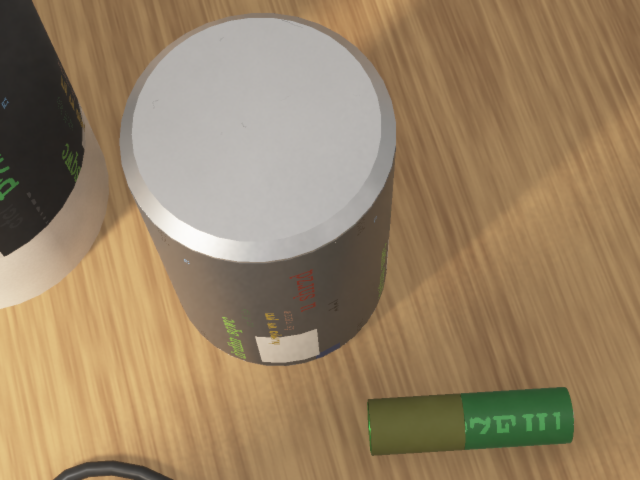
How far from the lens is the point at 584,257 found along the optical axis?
407 millimetres

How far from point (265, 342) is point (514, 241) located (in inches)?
4.01

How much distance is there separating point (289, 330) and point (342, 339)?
0.036m

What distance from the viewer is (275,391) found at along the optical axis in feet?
1.288

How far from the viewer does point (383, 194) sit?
1.012 feet

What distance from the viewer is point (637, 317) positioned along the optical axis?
0.399m

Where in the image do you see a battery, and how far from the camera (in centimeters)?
(470, 421), 36.9 centimeters

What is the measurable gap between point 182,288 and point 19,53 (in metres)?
0.084

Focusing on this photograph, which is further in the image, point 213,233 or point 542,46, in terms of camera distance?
point 542,46

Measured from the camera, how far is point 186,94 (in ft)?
1.018

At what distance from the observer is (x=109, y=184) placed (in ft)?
1.385

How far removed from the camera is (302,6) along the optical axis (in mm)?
447

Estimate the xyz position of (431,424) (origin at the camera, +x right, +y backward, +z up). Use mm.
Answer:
(35, -369, -59)

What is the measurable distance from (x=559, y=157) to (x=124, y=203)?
0.158 m

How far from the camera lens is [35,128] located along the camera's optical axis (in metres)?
0.335

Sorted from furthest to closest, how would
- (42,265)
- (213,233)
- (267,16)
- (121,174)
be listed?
1. (121,174)
2. (42,265)
3. (267,16)
4. (213,233)

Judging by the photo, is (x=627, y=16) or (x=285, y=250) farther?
(x=627, y=16)

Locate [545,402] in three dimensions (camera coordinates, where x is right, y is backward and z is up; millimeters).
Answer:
(72, -371, -52)
